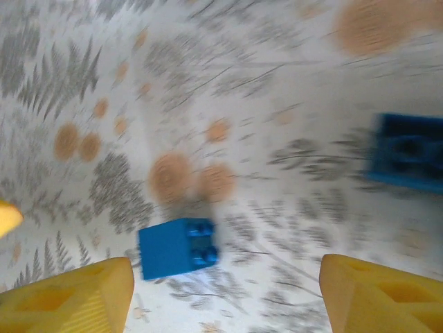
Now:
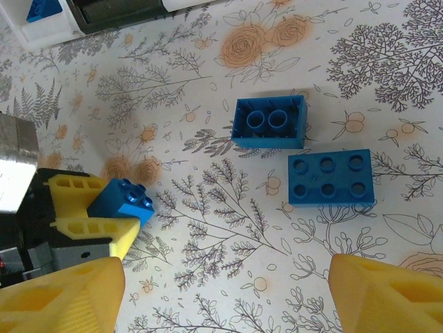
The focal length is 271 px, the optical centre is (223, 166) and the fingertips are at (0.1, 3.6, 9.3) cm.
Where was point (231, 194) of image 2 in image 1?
[342, 240]
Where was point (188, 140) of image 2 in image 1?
[278, 151]
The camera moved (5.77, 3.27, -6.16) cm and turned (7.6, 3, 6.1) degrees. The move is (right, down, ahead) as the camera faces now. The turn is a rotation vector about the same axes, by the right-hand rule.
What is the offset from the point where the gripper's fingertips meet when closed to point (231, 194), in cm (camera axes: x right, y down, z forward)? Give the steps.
Match in image 1: (342, 240)
Lens distortion: small
Without the rotation = (342, 240) rotated by (-7.6, -3, -6.1) degrees = (339, 265)
Parallax in x = 339 - 231 = 108 px
Pixels from centre = 339 - 223 = 116 px
Depth = (focal length * move right - pixels from centre * move ahead) / parallax = (271 * 5.77 - 116 * (-6.16)) / 108 = (1563.67 - (-714.56)) / 108 = 2278.23 / 108 = 21.1 cm
Right of the camera = (x - centre x) * depth / focal length = (231 - 223) * 21.1 / 271 = 0.6 cm
Down from the camera = (y - centre y) * depth / focal length = (194 - 166) * 21.1 / 271 = 2.2 cm
Offset = (right, down, depth) - fingertips = (0.6, 2.2, 21.1) - (0.1, 3.6, 9.3) = (0.5, -1.4, 11.8) cm
Would closing now pinch that exact spot? no
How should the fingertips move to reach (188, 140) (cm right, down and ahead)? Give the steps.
Match in image 1: (278, 151)
Lens distortion: small
Without the rotation = (278, 151) rotated by (-7.6, -3, -6.1) degrees = (263, 182)
Parallax in x = 263 - 188 = 75 px
Pixels from centre = 263 - 223 = 40 px
Depth = (focal length * move right - pixels from centre * move ahead) / parallax = (271 * 5.77 - 40 * (-6.16)) / 75 = (1563.67 - (-246.4)) / 75 = 1810.07 / 75 = 24.1 cm
Right of the camera = (x - centre x) * depth / focal length = (188 - 223) * 24.1 / 271 = -3.1 cm
Down from the camera = (y - centre y) * depth / focal length = (140 - 166) * 24.1 / 271 = -2.3 cm
Offset = (right, down, depth) - fingertips = (-3.1, -2.3, 24.1) - (0.1, 3.6, 9.3) = (-3.2, -5.9, 14.8) cm
Would closing now pinch that exact spot? no
